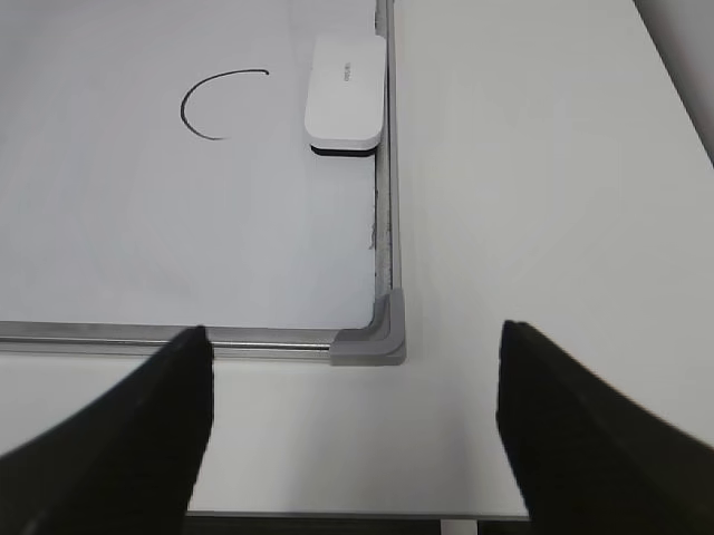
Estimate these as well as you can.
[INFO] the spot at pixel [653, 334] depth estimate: 35 centimetres.
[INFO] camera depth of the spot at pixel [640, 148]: 45 centimetres.
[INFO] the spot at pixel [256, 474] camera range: 30 centimetres.
